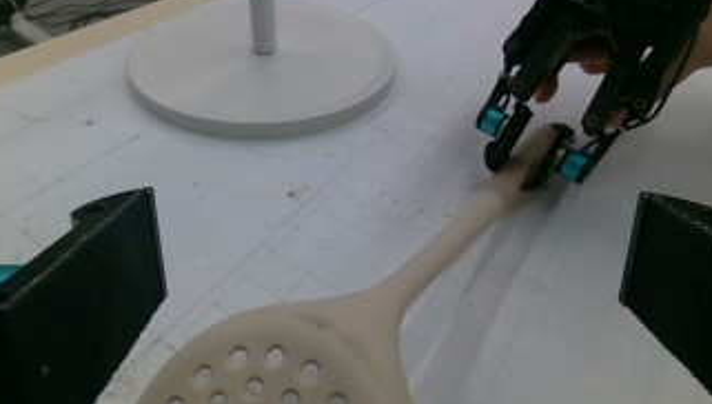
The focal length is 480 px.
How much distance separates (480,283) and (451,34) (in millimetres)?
288

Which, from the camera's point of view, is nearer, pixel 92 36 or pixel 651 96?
pixel 651 96

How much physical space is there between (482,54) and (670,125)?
15.5 centimetres

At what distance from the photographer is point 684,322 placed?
0.269 feet

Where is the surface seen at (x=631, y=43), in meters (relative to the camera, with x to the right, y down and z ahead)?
(0.143, -0.083, 0.249)

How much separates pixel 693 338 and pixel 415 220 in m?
0.189

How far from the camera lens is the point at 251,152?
302mm

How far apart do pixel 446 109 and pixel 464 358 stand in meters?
0.196

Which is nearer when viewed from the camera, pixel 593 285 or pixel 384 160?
pixel 593 285

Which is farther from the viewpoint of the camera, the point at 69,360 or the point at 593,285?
the point at 593,285

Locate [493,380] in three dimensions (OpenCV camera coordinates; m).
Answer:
(0.057, 0.074, 0.203)

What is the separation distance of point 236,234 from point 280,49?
0.191 meters

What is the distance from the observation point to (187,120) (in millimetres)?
311

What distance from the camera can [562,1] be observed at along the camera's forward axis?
257 mm

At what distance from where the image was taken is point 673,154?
0.329m

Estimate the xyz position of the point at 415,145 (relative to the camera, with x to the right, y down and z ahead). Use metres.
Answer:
(0.039, -0.038, 0.317)

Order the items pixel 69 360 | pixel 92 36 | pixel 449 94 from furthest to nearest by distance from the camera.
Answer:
1. pixel 92 36
2. pixel 449 94
3. pixel 69 360

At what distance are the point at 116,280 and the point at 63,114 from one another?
0.301 meters

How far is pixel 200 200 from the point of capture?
0.269 meters

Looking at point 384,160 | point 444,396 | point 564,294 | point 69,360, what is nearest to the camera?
point 69,360

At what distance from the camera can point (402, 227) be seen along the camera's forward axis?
26.3cm

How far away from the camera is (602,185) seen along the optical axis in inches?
11.82

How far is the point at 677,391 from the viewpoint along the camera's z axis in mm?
205
